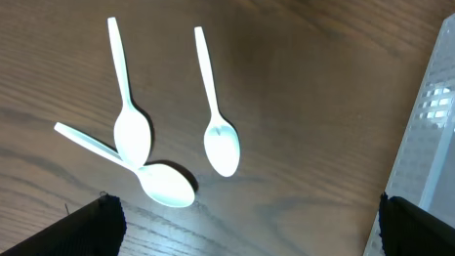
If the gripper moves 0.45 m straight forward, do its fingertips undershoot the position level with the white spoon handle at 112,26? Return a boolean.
False
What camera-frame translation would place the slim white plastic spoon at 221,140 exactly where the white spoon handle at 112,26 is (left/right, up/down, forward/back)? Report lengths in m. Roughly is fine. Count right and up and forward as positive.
[-0.12, 0.13, 0.01]
